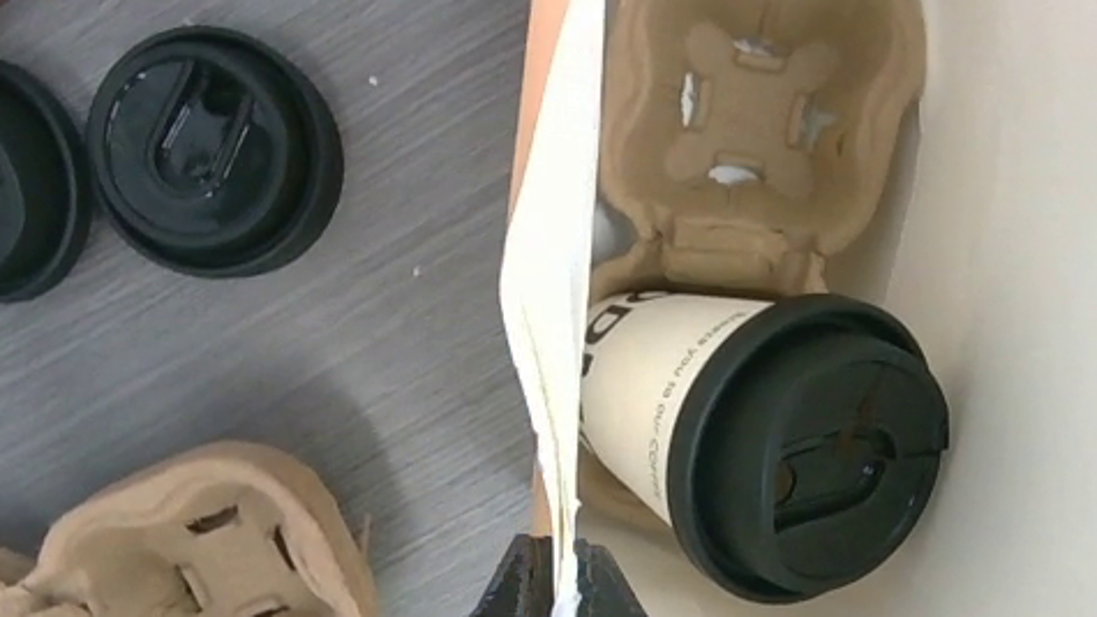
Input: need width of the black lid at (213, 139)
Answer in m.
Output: 0.09 meters or so.
